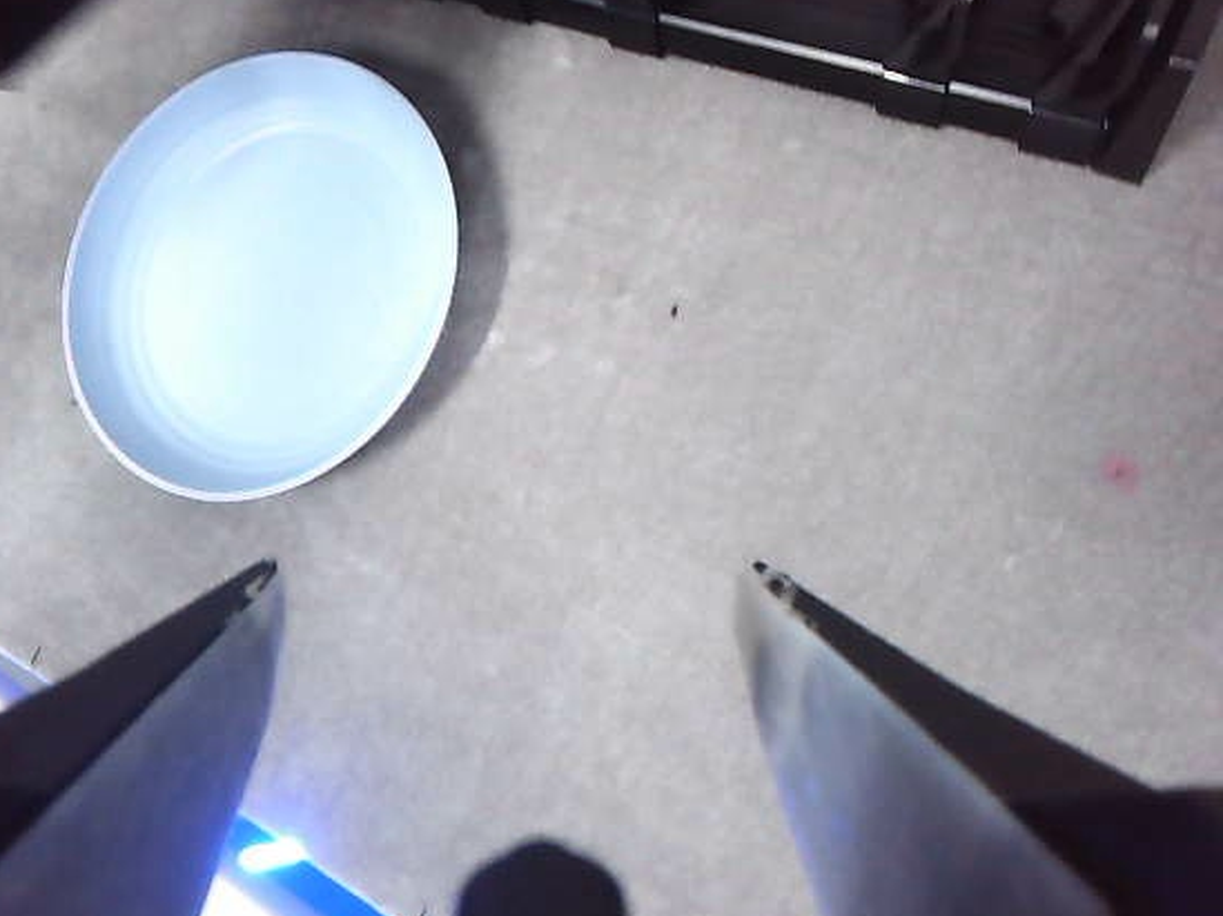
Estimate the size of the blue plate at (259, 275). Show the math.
Real size: about 20.1 cm
Opposite edges: (156, 484), (363, 69)
Size in the image = sqrt((363 - 156)^2 + (484 - 69)^2) = 464 px
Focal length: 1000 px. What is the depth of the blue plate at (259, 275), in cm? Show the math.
Depth = focal length * real size / size in the image = 1000 * 20.1 / 464 = 43.3 cm
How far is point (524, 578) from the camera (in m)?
0.394
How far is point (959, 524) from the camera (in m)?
0.343
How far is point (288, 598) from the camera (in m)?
0.429
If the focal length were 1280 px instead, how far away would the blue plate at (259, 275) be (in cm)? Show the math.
Depth = focal length * real size / size in the image = 1280 * 20.1 / 464 = 55.4 cm
